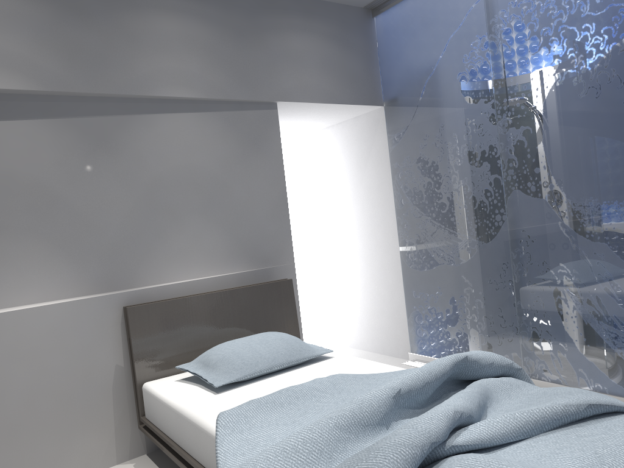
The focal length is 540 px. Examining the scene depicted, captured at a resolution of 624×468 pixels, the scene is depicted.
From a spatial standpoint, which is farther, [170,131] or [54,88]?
[170,131]

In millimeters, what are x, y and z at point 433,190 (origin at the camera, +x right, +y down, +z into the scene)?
(861, -308, 3826)

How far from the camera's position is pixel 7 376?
256cm

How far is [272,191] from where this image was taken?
362cm

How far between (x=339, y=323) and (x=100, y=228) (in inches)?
102

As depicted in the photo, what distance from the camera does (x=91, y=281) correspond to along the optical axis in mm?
2978

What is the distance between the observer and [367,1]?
13.2ft

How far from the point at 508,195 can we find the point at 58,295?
2638mm

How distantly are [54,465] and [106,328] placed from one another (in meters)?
0.70

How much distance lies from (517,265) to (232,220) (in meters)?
1.79

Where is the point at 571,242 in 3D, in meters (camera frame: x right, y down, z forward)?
(1.43, 0.05, 2.98)

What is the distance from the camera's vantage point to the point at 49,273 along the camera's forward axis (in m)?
2.86

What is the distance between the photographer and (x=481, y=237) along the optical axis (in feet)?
11.5

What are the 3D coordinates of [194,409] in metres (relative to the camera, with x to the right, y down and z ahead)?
(-0.50, 0.75, 2.31)

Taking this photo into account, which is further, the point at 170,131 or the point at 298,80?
the point at 298,80

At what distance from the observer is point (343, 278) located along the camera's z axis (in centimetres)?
488

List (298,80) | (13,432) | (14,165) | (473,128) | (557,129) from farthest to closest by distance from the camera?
(298,80) > (473,128) > (557,129) > (14,165) > (13,432)

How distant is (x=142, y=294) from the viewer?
3005mm

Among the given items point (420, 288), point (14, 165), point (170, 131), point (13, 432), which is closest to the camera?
point (13, 432)

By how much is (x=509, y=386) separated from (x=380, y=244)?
8.14ft

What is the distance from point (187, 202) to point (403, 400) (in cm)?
197

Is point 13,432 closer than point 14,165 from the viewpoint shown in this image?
Yes

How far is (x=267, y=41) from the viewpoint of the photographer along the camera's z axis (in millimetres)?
3618
